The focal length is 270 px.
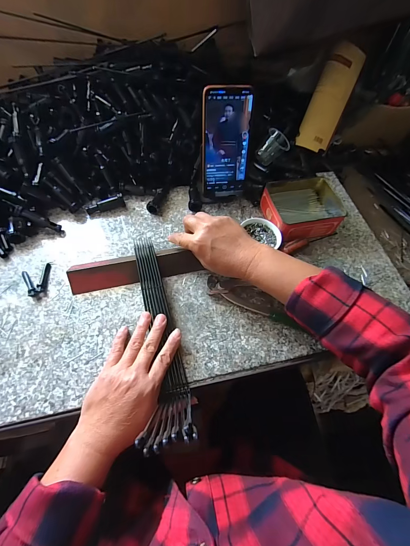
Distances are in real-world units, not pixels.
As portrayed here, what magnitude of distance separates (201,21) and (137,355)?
1.970 ft

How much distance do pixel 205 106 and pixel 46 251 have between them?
0.334 metres

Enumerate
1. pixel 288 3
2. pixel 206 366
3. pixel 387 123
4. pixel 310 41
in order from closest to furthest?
pixel 206 366 → pixel 288 3 → pixel 310 41 → pixel 387 123

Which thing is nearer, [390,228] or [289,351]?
[289,351]

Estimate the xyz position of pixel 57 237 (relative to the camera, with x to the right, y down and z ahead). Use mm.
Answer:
(-247, -60, 450)

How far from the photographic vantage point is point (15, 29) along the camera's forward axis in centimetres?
45.9

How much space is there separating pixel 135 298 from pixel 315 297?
0.248 metres

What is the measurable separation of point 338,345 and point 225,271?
15.9 centimetres

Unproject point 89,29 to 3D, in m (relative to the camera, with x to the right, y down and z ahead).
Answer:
(-0.207, -0.437, 0.480)

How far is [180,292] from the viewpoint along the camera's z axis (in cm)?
41.0

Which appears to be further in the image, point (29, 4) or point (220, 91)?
point (29, 4)

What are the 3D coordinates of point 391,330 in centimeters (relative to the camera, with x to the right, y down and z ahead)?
(18.9, 5.9, 27.2)

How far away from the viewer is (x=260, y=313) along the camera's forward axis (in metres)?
0.401

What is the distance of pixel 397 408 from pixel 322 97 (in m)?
0.602

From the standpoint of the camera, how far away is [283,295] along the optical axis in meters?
0.332

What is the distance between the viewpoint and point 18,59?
0.492 metres

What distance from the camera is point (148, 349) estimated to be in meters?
0.335

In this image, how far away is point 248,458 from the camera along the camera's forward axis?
1.490 ft

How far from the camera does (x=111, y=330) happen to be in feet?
1.223

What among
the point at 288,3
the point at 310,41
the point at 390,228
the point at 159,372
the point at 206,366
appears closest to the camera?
the point at 159,372

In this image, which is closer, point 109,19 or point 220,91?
point 220,91

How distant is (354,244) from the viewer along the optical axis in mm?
487

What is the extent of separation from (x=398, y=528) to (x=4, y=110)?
2.311ft
